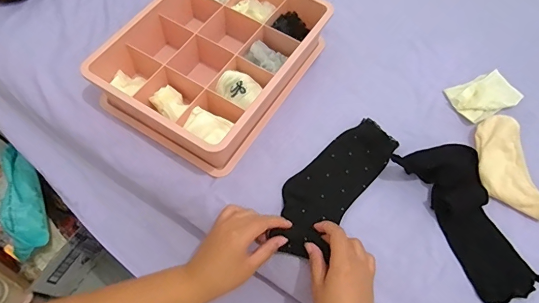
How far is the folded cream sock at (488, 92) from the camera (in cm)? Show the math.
Opposite edges: (454, 109), (509, 83)
Physical size ≈ 9.3 cm
Apparent size = √((509 − 454)² + (109 − 83)²) = 61 px
Focal length ≈ 390 px
Distance from the camera = focal length × physical size / apparent size = 390 × 9.3 / 61 = 59.5 cm
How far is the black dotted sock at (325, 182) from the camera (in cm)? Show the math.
Opposite edges: (369, 118), (288, 253)
Physical size ≈ 20.8 cm
Apparent size = √((369 − 288)² + (253 − 118)²) = 157 px
Distance from the camera = focal length × physical size / apparent size = 390 × 20.8 / 157 = 51.7 cm
